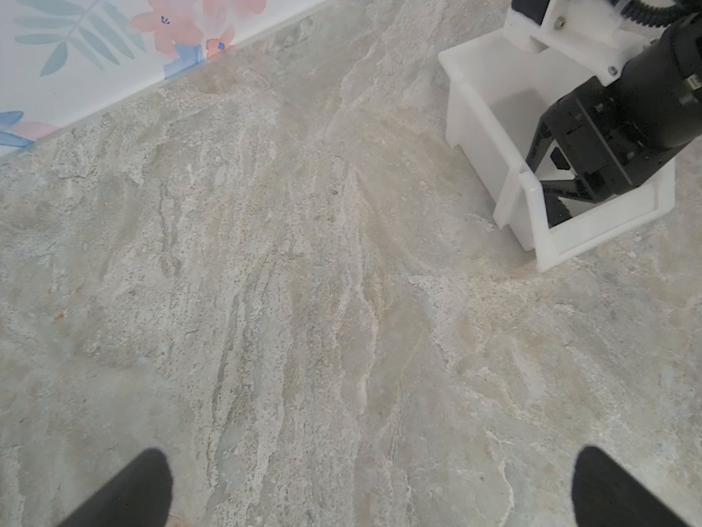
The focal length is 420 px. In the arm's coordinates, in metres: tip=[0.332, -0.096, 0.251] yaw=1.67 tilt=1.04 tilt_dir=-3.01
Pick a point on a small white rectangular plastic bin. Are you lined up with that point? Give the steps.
Small white rectangular plastic bin: pixel (507, 83)
Where the gripper would land if lowered vertically: (396, 490)
Gap right in the image: about 0.115 m
Gap up in the image: about 0.300 m
Image right, in the arm's axes = (cos(yaw), sin(yaw)) = (cos(1.67), sin(1.67)) = (-0.099, 0.995)
Image up, in the arm's axes = (-sin(yaw), cos(yaw)) = (-0.995, -0.099)
Move = gap right * image right + gap up * image up = 0.115 * (-0.099, 0.995) + 0.300 * (-0.995, -0.099) = (-0.310, 0.085) m
Target = tip + move = (0.332, -0.096) + (-0.310, 0.085) = (0.022, -0.011) m
Distance to move = sqrt((-0.310)^2 + 0.085^2) = 0.321 m
Lined up (within 0.02 m)? 0.321 >= 0.02, so no
